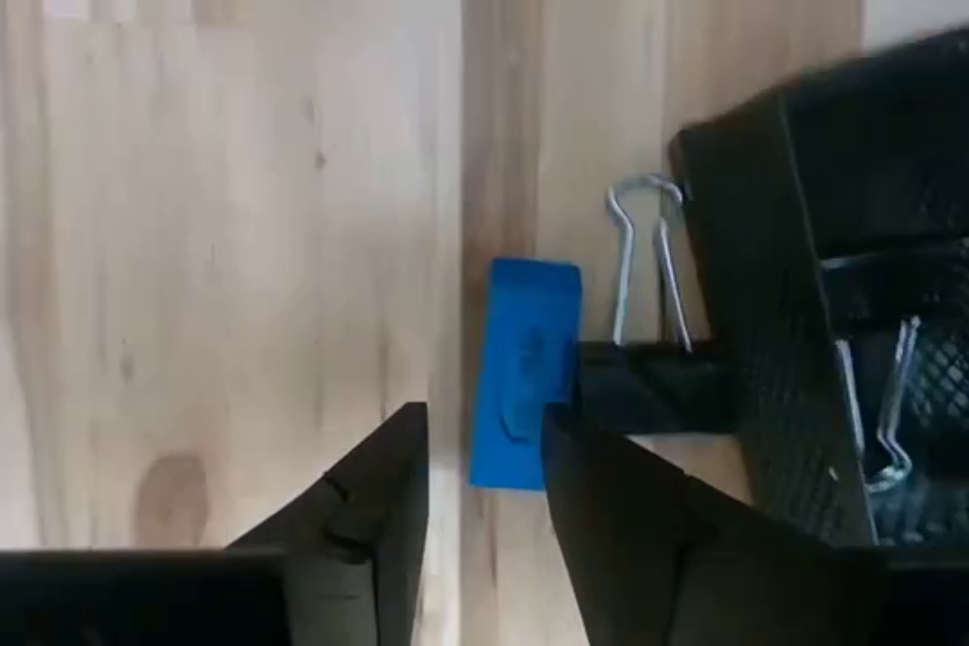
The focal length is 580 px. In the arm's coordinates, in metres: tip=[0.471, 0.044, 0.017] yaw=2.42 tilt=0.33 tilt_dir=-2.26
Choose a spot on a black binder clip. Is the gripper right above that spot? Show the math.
Black binder clip: pixel (643, 384)
Where the gripper would land: (486, 411)
Offset right in the picture ≈ 0.032 m
Offset up in the picture ≈ 0.006 m
Picture right, in the arm's axes = (cos(yaw), sin(yaw)) = (cos(2.42), sin(2.42)) = (-0.751, 0.661)
Picture up, in the arm's axes = (-sin(yaw), cos(yaw)) = (-0.661, -0.751)
Move = offset right × picture right + offset up × picture up = 0.032 × (-0.751, 0.661) + 0.006 × (-0.661, -0.751) = (-0.028, 0.017) m
Goal = tip + move = (0.471, 0.044) + (-0.028, 0.017) = (0.443, 0.061) m
Length of the move = √((-0.028)² + 0.017²) = 0.033 m
Lined up (within 0.02 m)? 0.033 ≥ 0.02, so no
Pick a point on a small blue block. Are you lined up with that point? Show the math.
Small blue block: pixel (521, 370)
Where the gripper would land: (486, 411)
Offset right in the picture ≈ 0.007 m
Offset up in the picture ≈ 0.009 m
Picture right, in the arm's axes = (cos(yaw), sin(yaw)) = (cos(2.42), sin(2.42)) = (-0.751, 0.661)
Picture up, in the arm's axes = (-sin(yaw), cos(yaw)) = (-0.661, -0.751)
Move = offset right × picture right + offset up × picture up = 0.007 × (-0.751, 0.661) + 0.009 × (-0.661, -0.751) = (-0.011, -0.002) m
Goal = tip + move = (0.471, 0.044) + (-0.011, -0.002) = (0.460, 0.042) m
Length of the move = √((-0.011)² + (-0.002)²) = 0.011 m
Lined up (within 0.02 m)? 0.011 < 0.02, so yes
